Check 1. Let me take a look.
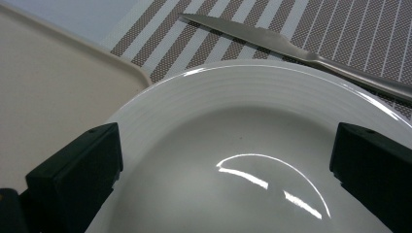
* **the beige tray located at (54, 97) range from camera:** 0.166 meters
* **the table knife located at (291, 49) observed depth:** 0.179 meters
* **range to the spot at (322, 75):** 0.127 meters
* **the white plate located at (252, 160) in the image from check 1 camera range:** 0.137 meters
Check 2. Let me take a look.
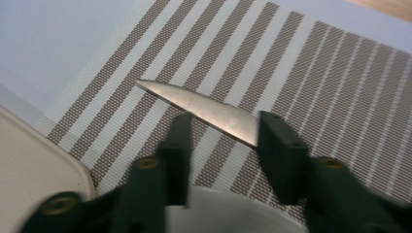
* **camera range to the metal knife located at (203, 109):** 0.157 meters
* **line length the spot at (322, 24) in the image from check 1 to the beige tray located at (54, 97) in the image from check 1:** 0.238 meters
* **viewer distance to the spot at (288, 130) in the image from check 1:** 0.133 meters
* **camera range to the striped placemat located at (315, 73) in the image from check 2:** 0.164 meters
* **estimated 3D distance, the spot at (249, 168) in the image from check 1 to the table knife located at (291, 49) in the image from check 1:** 0.110 meters
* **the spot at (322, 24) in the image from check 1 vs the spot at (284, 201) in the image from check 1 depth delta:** 0.062 meters
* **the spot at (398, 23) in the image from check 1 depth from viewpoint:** 0.190 meters
